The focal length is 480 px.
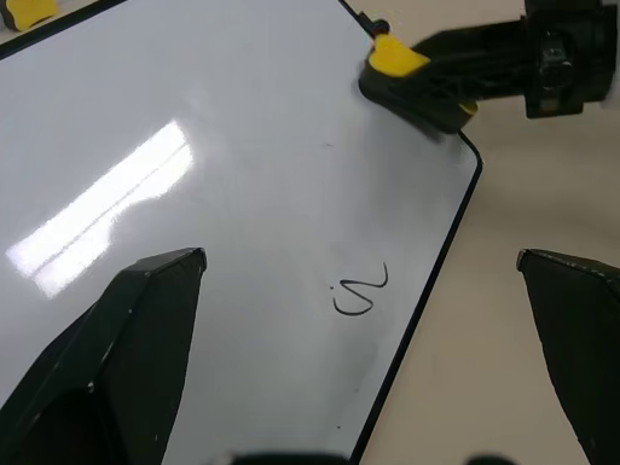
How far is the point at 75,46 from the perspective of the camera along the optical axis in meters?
0.18

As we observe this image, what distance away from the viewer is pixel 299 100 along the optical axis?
9.47 inches

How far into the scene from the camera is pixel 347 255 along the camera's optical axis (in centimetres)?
22.8

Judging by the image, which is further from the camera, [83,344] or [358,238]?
[358,238]

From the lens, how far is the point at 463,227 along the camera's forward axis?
10.73 inches

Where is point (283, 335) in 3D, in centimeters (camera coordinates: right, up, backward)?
(-1.1, -4.2, -19.6)

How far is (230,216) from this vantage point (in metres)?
0.20

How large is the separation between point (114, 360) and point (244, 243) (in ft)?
0.45

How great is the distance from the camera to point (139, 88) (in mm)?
191

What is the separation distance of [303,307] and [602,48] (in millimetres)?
174

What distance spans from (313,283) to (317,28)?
146 millimetres

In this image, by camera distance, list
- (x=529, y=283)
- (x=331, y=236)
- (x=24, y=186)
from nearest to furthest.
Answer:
1. (x=529, y=283)
2. (x=24, y=186)
3. (x=331, y=236)

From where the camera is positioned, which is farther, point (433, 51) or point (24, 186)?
point (433, 51)

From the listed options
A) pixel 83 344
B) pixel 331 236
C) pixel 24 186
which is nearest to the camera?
pixel 83 344

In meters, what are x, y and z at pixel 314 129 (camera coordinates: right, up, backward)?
(0.002, 0.052, -0.240)

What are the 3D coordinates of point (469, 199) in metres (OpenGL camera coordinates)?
(0.097, 0.020, -0.289)

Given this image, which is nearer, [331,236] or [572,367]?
[572,367]

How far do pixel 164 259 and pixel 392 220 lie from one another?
171mm

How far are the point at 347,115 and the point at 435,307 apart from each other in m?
0.11

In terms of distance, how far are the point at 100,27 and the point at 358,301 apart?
6.24 inches

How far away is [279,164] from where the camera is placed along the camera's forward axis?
0.726 ft

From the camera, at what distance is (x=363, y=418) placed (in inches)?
8.11

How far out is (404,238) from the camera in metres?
0.25
